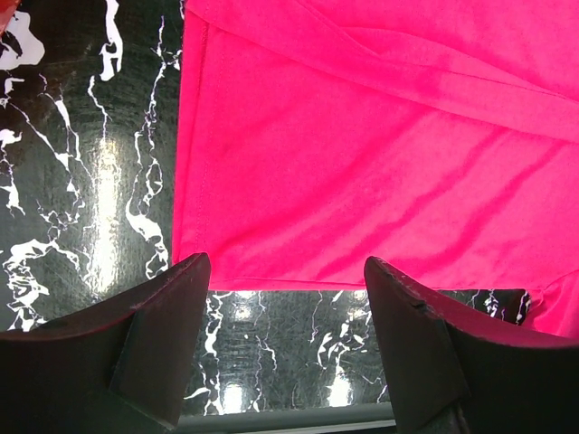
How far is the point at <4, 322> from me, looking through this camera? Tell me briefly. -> Looks like 25.6 centimeters.
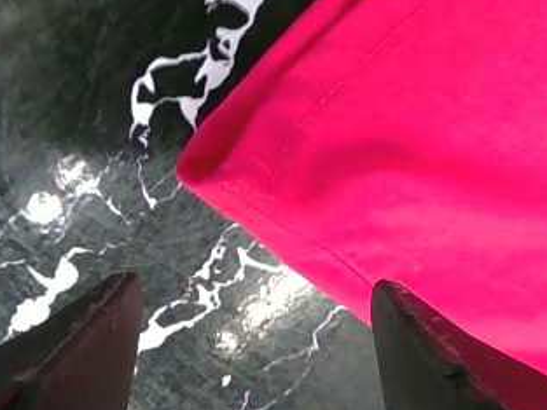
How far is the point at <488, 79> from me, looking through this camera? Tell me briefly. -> Looks like 17.8 centimeters.
